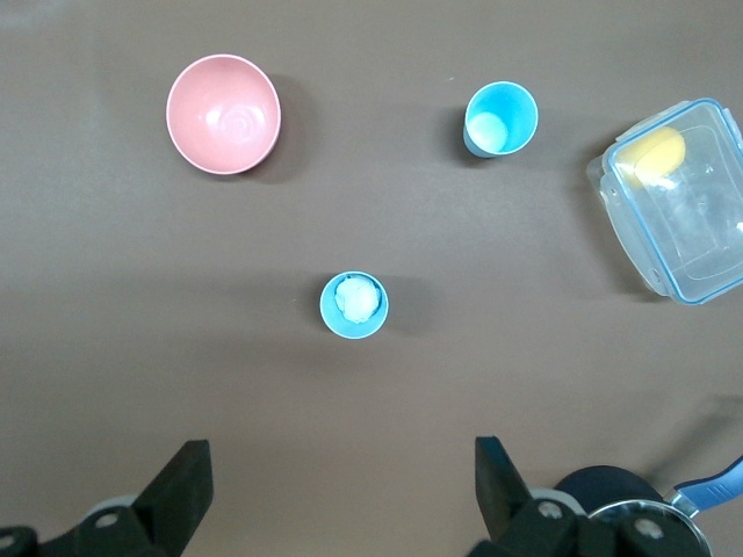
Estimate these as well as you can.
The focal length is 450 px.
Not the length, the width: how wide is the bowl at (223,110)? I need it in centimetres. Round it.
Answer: 13 cm
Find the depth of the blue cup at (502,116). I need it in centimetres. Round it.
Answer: 54 cm
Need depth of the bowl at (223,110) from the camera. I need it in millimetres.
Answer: 553 mm
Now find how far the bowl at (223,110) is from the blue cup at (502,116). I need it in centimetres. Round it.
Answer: 34 cm
